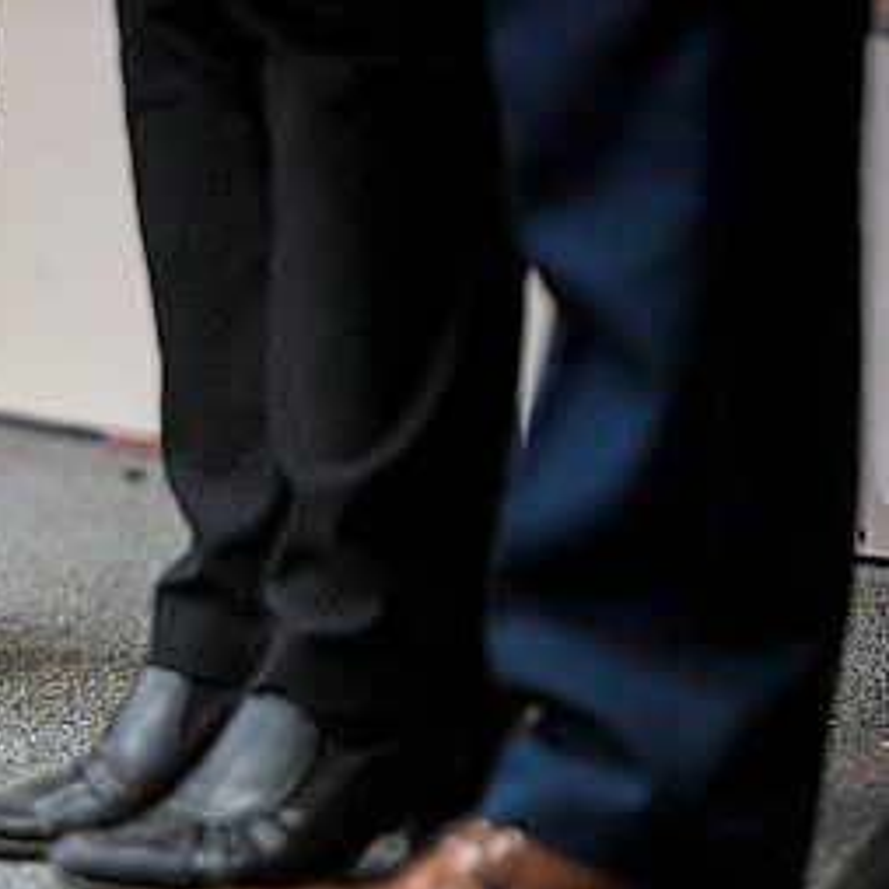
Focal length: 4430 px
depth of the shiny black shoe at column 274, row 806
The shiny black shoe at column 274, row 806 sits about 2.37 metres away.
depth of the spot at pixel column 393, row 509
The spot at pixel column 393, row 509 sits about 2.34 metres away.
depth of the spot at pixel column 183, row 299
The spot at pixel column 183, row 299 sits about 2.50 metres away.
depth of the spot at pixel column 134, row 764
The spot at pixel column 134, row 764 sits about 2.47 metres away.
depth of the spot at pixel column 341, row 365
The spot at pixel column 341, row 365 sits about 2.34 metres away.
